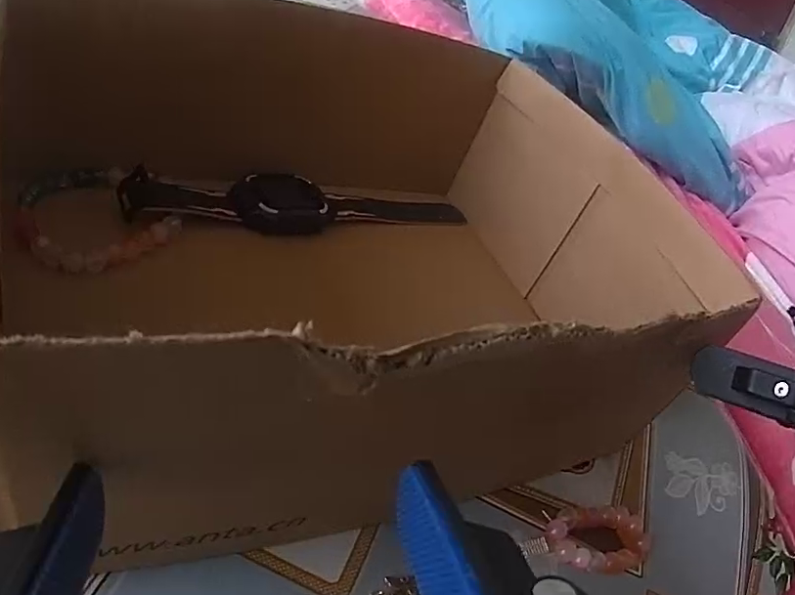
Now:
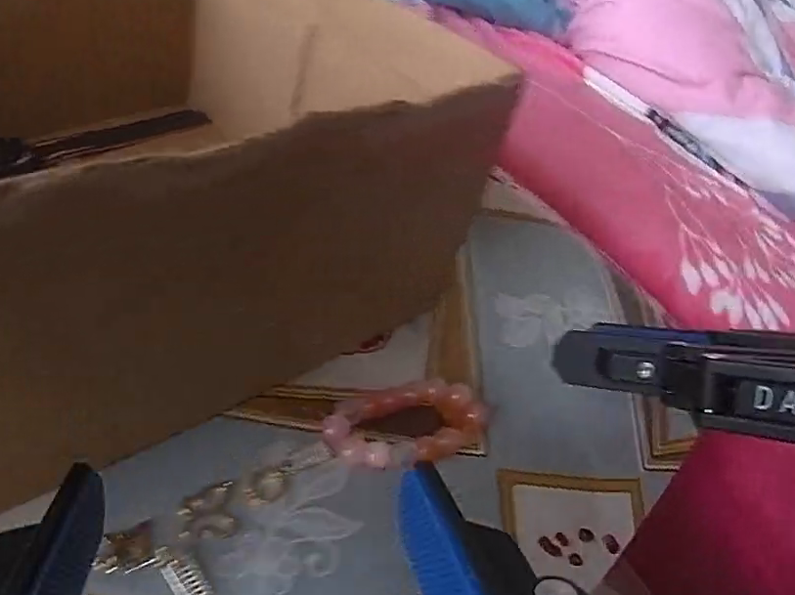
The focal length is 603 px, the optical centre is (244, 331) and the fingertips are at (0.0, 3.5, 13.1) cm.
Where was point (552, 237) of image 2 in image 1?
[713, 416]
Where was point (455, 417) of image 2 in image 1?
[629, 542]
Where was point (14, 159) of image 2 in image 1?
[315, 207]
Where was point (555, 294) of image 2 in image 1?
[707, 462]
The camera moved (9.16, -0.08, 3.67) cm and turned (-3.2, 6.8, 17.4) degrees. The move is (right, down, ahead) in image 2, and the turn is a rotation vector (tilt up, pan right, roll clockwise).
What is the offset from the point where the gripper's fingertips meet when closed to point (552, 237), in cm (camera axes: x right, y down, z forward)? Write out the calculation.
In image 1: (713, 416)
Lens distortion: too large to triangulate
Depth ~ 28.7 cm
Right of the camera ~ 16.3 cm
Down from the camera ~ -4.9 cm
From the fingertips = (right, down, depth) - fingertips = (16.3, -4.9, 28.7) - (0.0, 3.5, 13.1) = (16.3, -8.4, 15.6) cm
Would closing now pinch that exact spot? no
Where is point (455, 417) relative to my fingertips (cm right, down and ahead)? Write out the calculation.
In image 1: (629, 542)
Lens distortion: too large to triangulate
Depth ~ 21.7 cm
Right of the camera ~ 8.0 cm
Down from the camera ~ 3.3 cm
From the fingertips = (right, down, depth) - fingertips = (8.0, 3.3, 21.7) - (0.0, 3.5, 13.1) = (8.0, -0.2, 8.6) cm
Would closing now pinch that exact spot? no
